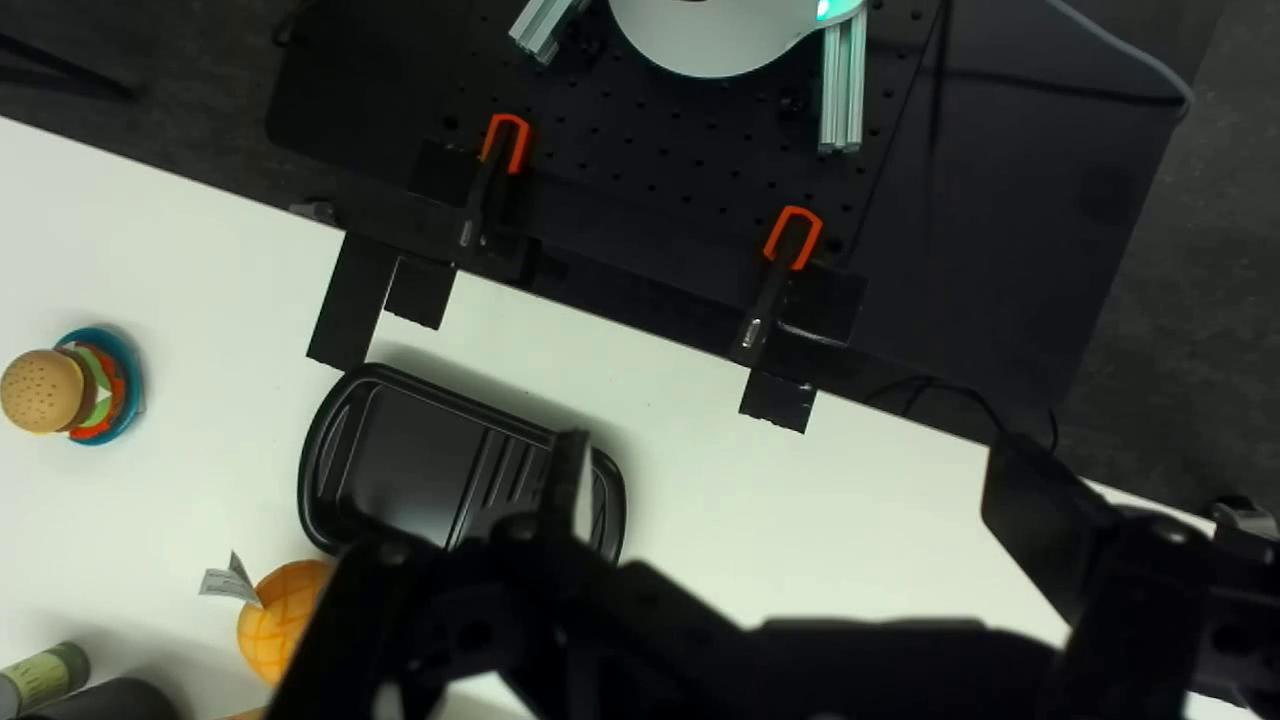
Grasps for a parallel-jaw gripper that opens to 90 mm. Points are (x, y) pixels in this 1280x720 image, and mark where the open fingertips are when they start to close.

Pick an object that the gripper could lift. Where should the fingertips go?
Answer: [[464, 180], [522, 213]]

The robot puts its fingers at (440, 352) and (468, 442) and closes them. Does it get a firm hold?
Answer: No

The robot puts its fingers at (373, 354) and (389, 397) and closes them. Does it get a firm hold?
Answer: Yes

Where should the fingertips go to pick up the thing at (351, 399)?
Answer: [[370, 351], [396, 403]]

